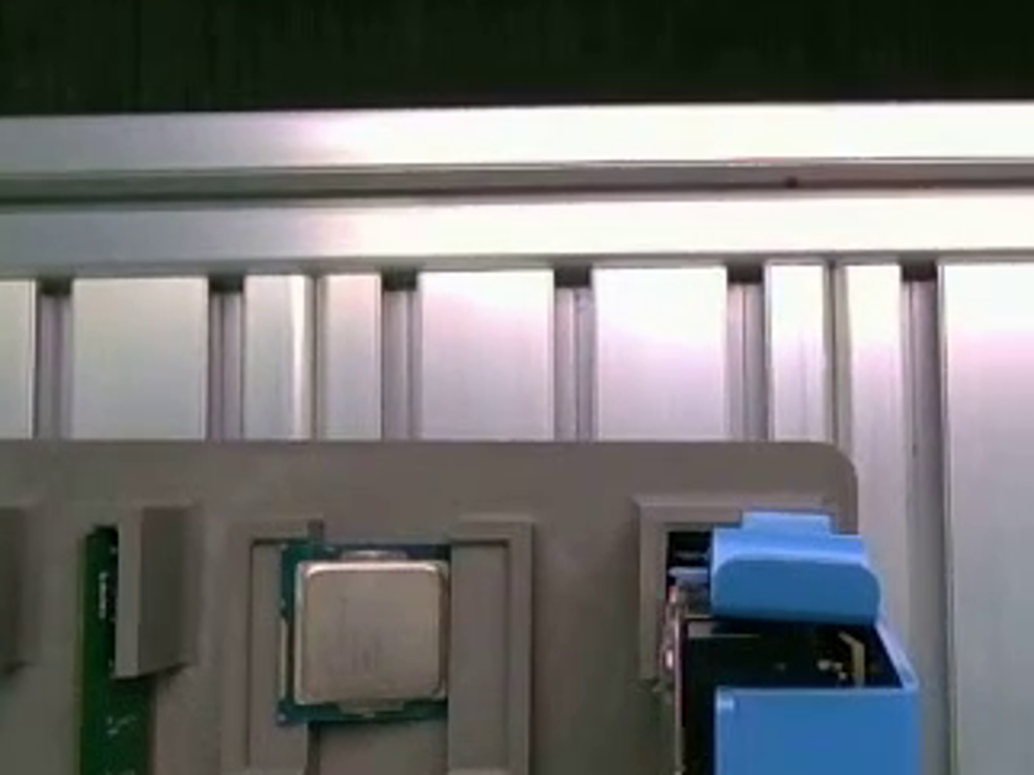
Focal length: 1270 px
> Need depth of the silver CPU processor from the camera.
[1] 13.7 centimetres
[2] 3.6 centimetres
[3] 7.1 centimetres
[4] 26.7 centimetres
[4] 26.7 centimetres
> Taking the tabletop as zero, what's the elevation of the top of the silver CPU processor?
1.9 centimetres
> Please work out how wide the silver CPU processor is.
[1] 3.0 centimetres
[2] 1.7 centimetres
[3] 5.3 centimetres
[1] 3.0 centimetres
